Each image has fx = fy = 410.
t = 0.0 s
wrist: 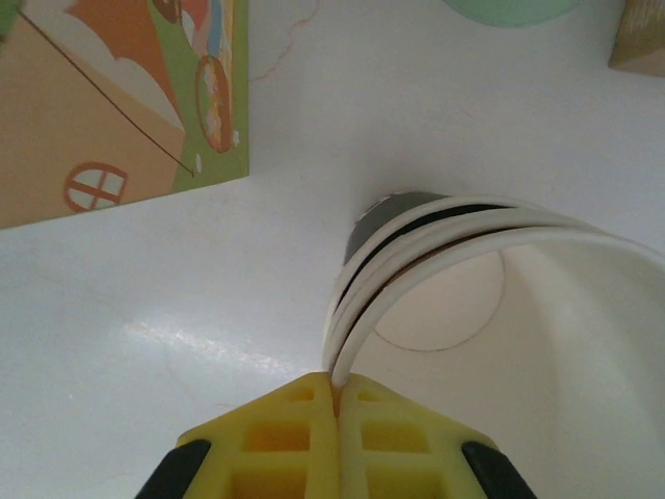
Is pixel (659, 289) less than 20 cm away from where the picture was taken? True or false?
true
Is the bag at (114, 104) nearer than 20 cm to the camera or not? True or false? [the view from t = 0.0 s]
true
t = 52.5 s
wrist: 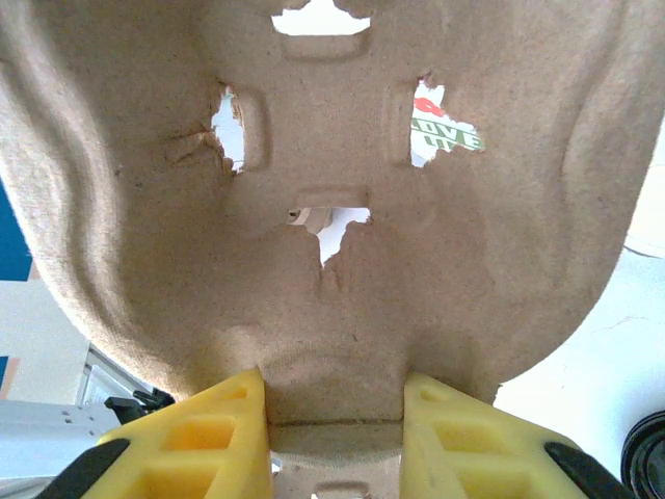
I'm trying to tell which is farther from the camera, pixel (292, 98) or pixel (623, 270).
Pixel (623, 270) is further.
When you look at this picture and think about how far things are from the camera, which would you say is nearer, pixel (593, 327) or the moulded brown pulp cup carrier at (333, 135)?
The moulded brown pulp cup carrier at (333, 135) is nearer.
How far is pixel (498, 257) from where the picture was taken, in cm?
About 8.5 cm.
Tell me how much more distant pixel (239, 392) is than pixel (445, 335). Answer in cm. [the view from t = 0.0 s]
Something like 10.3 cm.
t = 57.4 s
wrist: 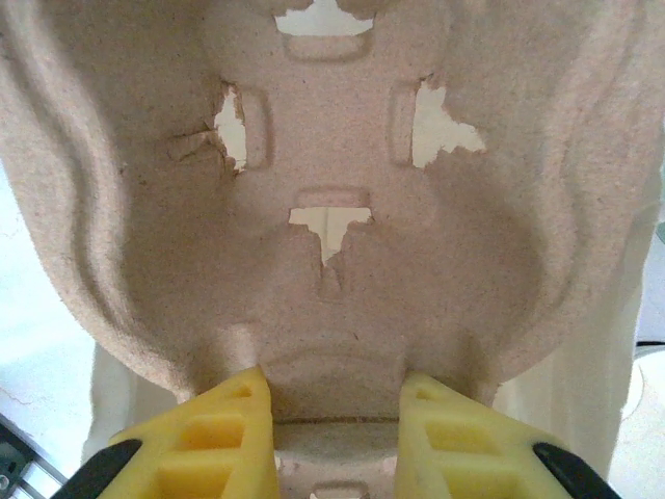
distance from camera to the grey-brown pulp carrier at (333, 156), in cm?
10.0 cm, roughly.
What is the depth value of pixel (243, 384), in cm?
Roughly 8.4 cm.
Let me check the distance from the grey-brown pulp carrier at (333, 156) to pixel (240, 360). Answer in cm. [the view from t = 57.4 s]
Around 5.2 cm, point to point.
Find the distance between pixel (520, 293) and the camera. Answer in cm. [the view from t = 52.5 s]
That's 8.1 cm.
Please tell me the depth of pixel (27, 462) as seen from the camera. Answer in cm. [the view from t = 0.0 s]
28.0 cm or so.
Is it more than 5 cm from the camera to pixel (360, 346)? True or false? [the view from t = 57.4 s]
true
